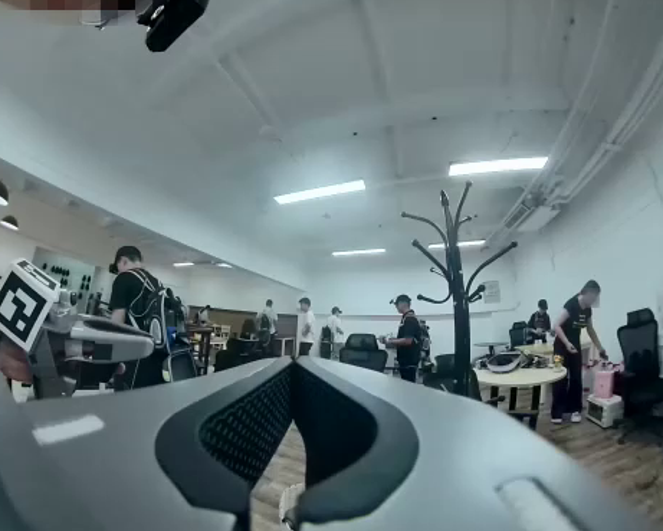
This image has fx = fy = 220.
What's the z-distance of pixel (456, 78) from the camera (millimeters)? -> Approx. 1769mm
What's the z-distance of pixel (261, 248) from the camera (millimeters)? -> Approx. 4259mm
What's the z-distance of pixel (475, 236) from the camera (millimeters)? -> Approx. 4593mm
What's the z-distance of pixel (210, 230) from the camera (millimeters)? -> Approx. 2980mm
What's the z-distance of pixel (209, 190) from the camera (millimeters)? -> Approx. 2929mm
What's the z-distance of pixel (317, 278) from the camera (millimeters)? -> Approx. 6262mm
